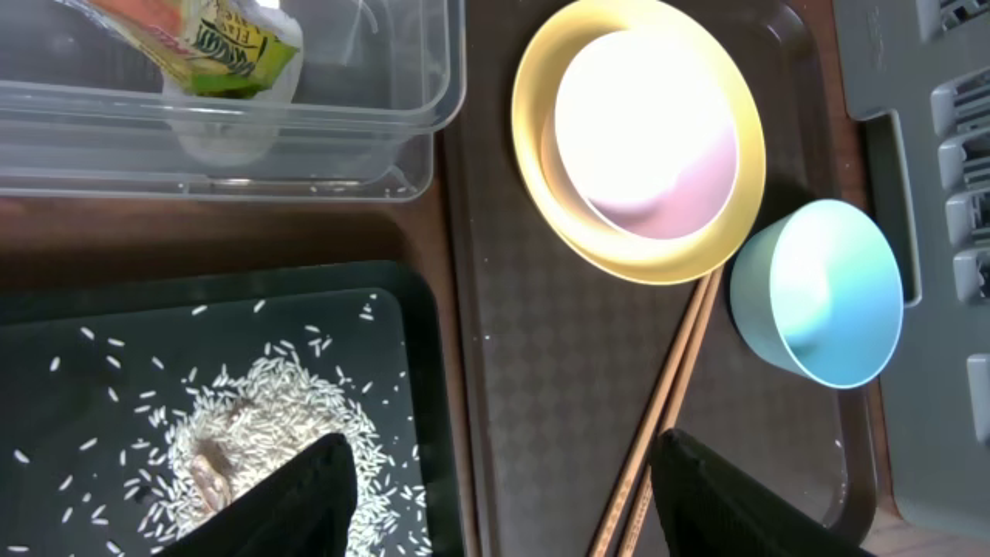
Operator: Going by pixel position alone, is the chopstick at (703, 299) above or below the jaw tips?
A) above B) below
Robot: A
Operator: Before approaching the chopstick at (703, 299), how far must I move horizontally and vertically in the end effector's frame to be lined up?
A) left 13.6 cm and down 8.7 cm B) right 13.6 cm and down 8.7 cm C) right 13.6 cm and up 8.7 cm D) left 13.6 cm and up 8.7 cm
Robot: B
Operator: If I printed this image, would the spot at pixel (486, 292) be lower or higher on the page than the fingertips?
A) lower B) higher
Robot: B
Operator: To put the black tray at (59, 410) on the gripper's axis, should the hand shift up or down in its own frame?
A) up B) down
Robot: B
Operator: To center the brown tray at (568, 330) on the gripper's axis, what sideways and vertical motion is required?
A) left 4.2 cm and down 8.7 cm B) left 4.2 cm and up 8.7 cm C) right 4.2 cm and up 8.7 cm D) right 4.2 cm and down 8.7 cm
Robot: D
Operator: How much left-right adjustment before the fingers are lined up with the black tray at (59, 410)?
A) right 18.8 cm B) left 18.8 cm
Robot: B
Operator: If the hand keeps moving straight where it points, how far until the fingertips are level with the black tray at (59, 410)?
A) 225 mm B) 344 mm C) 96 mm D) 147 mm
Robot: C
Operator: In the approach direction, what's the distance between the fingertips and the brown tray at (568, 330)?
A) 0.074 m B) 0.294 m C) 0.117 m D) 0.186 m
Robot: D
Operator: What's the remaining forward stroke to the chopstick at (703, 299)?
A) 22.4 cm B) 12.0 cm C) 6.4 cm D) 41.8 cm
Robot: A
